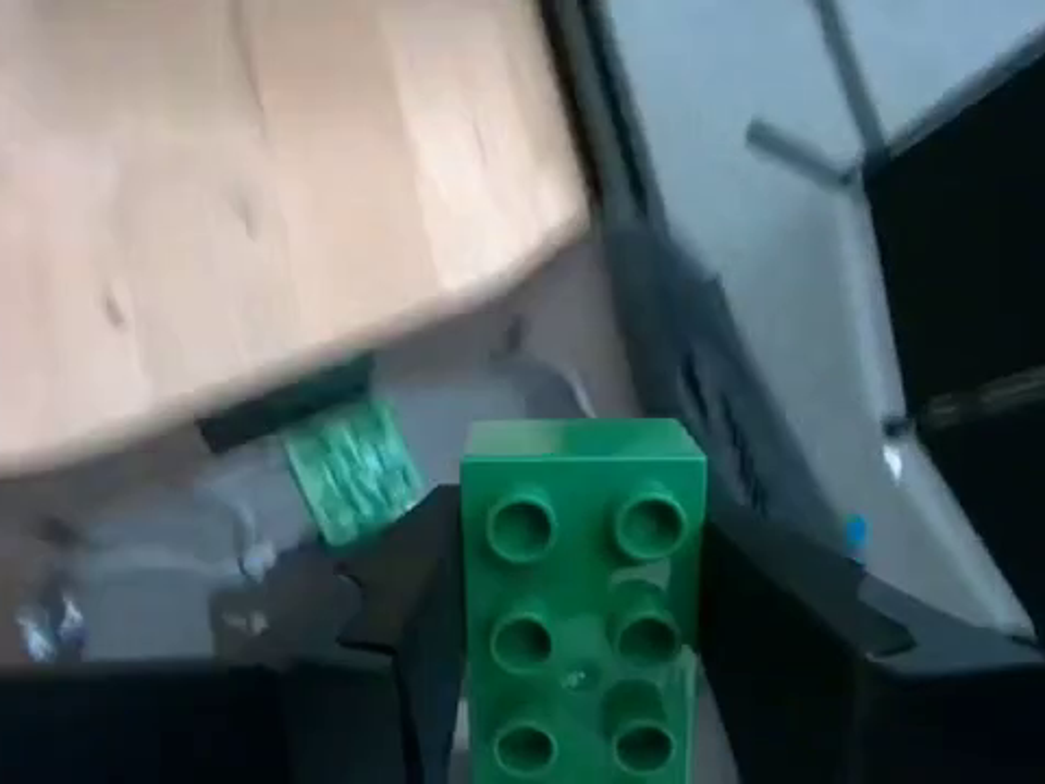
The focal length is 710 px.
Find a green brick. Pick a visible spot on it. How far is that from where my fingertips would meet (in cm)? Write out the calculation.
Where the fingertips would meet: pixel (579, 514), depth ≈ 10.9 cm
Green brick: pixel (582, 591), depth ≈ 8.8 cm
Ahead = object depth - fingertip depth = 8.8 - 10.9 = -2.1 cm
Right of the fingertips ≈ -0.2 cm
Down from the fingertips ≈ 0.6 cm
Total distance = sqrt(ahead^2 + right^2 + down^2) = sqrt((-2.1)^2 + (-0.2)^2 + 0.6^2) = 2.2 cm
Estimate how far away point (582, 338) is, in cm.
25.7
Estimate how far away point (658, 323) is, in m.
0.255
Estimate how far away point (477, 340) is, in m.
0.246
